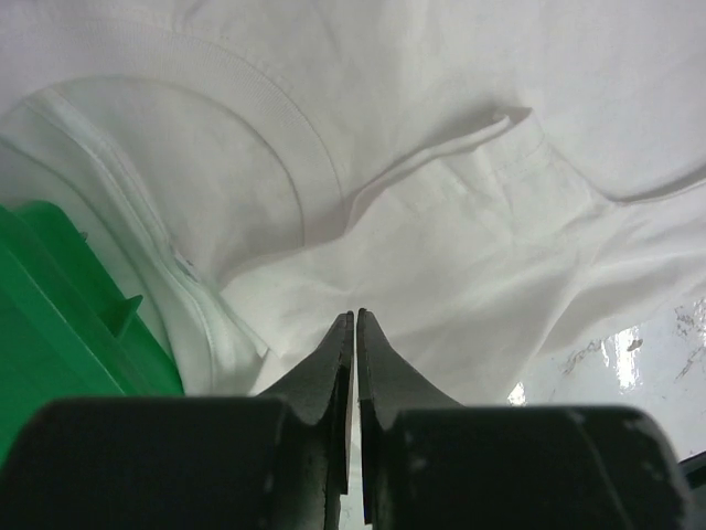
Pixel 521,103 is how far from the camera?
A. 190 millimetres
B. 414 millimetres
A
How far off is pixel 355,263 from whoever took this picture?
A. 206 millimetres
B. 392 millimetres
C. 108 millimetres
A
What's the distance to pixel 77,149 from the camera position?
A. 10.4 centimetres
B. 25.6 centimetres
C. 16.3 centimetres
C
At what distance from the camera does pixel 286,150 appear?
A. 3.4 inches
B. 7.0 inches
B
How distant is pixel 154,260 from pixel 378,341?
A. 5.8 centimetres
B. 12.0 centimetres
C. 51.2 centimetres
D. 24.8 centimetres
B
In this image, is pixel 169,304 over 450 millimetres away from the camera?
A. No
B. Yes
A
